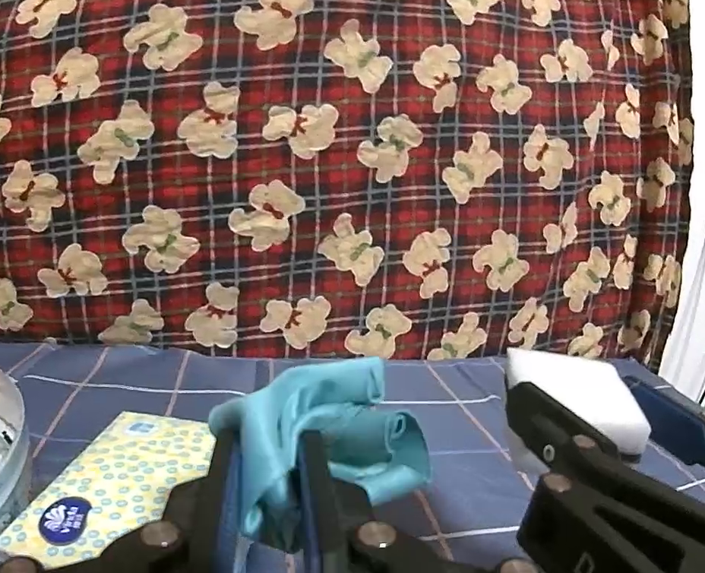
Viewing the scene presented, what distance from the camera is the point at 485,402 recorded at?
44.4cm

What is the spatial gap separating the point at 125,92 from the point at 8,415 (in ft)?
1.034

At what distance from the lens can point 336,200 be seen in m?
0.478

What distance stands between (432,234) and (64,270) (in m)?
0.402

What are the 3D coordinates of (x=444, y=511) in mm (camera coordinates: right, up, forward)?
(63, -140, 268)

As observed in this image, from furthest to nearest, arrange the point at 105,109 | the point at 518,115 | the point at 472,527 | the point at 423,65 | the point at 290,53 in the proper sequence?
the point at 518,115, the point at 423,65, the point at 290,53, the point at 105,109, the point at 472,527

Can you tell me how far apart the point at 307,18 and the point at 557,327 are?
18.89 inches

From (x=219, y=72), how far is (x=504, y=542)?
17.87 inches

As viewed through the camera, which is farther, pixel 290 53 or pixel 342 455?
pixel 290 53

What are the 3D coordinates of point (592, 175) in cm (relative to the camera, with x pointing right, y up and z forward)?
(32.7, 15.3, 55.6)

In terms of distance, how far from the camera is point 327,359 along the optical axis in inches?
20.12

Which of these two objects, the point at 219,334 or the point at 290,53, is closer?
the point at 290,53

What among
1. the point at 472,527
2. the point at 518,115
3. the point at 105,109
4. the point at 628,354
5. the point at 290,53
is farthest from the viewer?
the point at 628,354

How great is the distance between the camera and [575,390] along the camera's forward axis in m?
0.168

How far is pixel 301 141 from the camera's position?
1.479 feet

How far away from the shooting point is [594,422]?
0.151 meters

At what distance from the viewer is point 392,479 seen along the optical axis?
4.46 inches

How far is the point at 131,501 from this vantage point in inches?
6.46

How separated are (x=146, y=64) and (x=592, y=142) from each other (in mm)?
532

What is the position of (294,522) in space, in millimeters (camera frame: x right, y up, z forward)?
(-12, -56, 100)

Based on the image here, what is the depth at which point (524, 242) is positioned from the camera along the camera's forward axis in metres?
0.544

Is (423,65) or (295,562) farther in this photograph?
(423,65)

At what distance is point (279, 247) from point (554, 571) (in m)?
0.422
